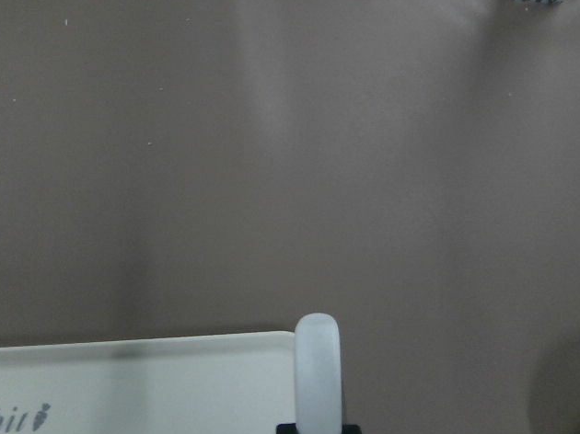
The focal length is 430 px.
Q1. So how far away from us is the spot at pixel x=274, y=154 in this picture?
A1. 38.2cm

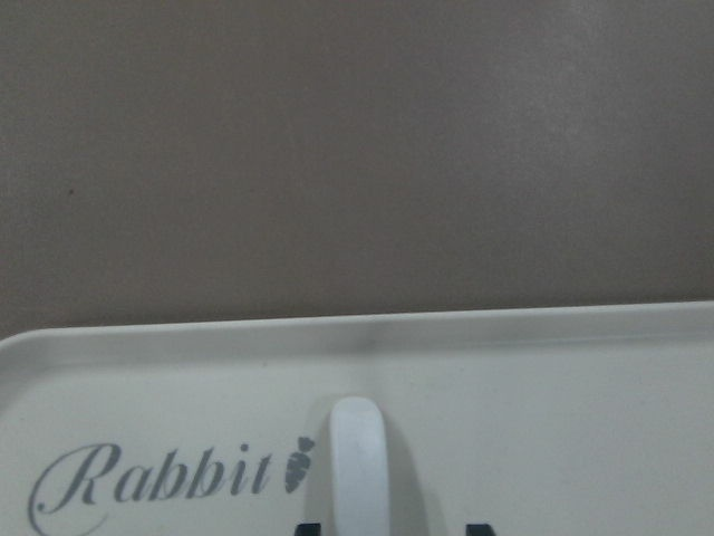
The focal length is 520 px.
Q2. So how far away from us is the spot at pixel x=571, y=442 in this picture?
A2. 17.7cm

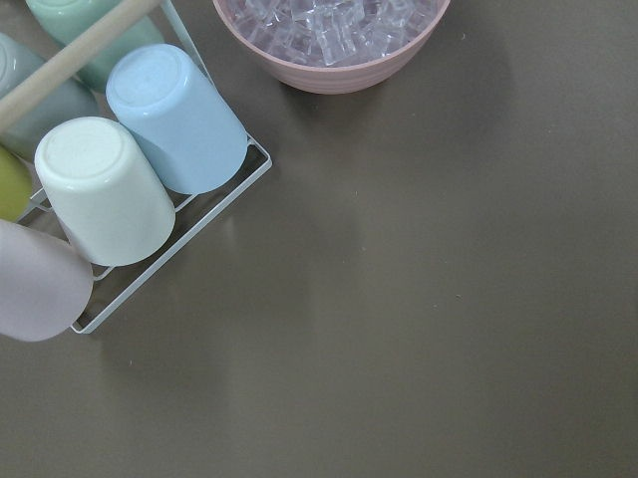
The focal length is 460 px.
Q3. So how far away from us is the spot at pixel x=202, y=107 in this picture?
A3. 29.3cm

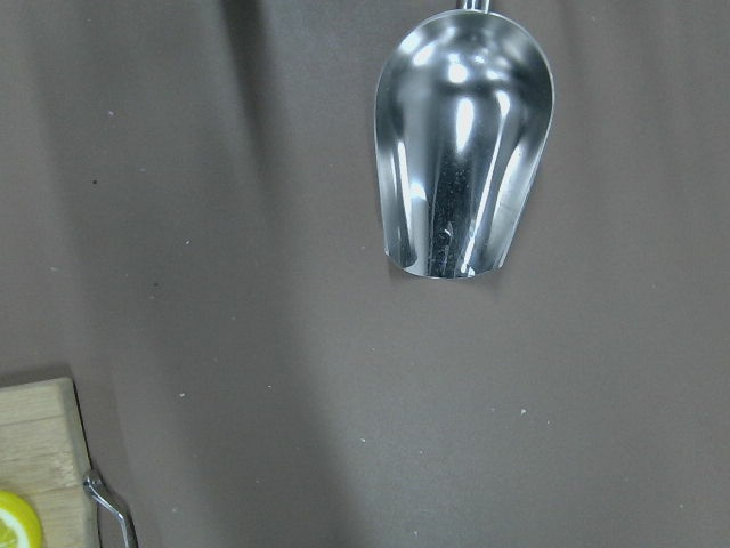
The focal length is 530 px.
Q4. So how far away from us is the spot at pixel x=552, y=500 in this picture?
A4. 34.1cm

